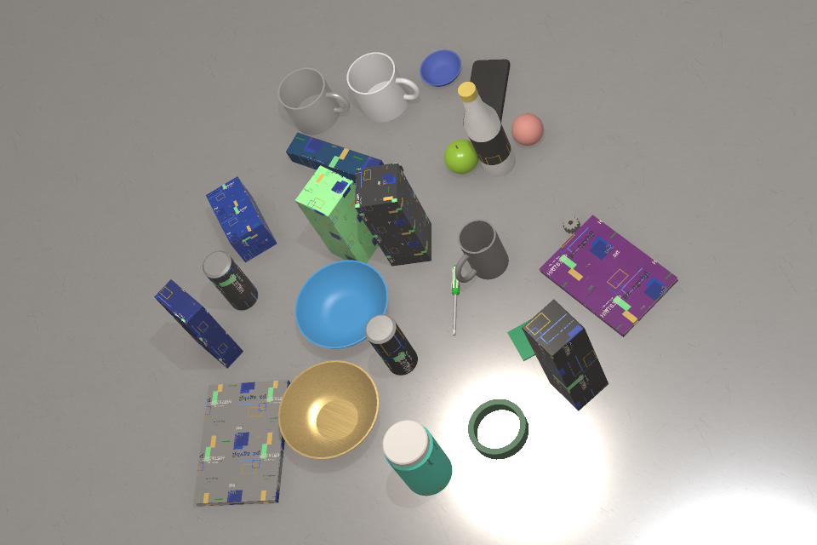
I want to know how far the bowl at x=328, y=410 is from the mug at x=481, y=251. Answer in a sentence.
distance from the bowl at x=328, y=410 to the mug at x=481, y=251 is roughly 1.2 ft

Estimate depth: the mug at x=481, y=251. Answer in a sentence.
Judging by eye, the mug at x=481, y=251 is 8.2 ft from the camera.

Can you measure the gear at x=571, y=224 to pixel x=394, y=207? Answer in a sentence.
Pixel x=394, y=207 lies at a distance from the gear at x=571, y=224 of about 1.1 ft.

For this image, determine the depth of the bowl at x=328, y=410. Answer in a sentence.
Looking through the camera, the bowl at x=328, y=410 is about 8.3 ft away.

Please tell me the depth of the box at x=566, y=354 as seen from the camera. Answer in a sentence.
Relative to the camera, the box at x=566, y=354 sits at a depth of 7.4 ft.

